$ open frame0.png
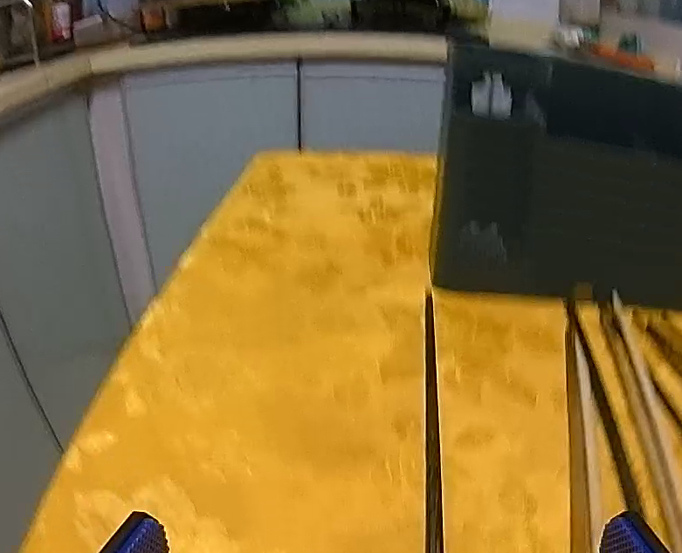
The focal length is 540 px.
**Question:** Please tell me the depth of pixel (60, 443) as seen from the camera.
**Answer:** It's roughly 0.912 m from the lens.

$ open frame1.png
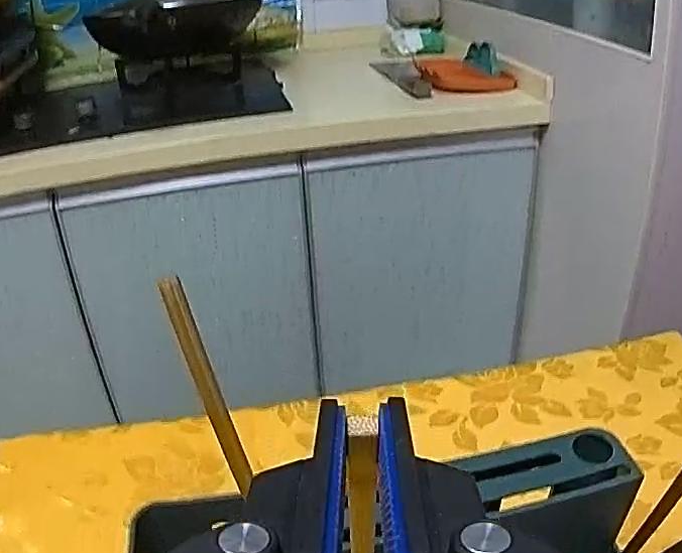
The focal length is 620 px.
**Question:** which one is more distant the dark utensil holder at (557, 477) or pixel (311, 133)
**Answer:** That's pixel (311, 133).

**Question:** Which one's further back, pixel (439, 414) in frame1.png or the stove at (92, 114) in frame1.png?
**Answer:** My answer is the stove at (92, 114) in frame1.png.

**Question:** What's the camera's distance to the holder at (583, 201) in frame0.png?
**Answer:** 0.313 m or so.

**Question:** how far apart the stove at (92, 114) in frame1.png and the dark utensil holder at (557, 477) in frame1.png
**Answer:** Around 0.921 m, point to point.

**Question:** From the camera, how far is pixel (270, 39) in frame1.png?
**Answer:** That's 1.311 m.

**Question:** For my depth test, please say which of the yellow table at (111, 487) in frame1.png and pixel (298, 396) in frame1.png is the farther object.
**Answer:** Probably pixel (298, 396) in frame1.png.

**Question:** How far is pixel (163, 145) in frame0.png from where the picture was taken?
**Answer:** 1.065 m from the camera.

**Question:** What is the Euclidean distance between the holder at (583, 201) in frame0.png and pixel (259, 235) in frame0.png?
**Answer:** Just about 0.251 m.

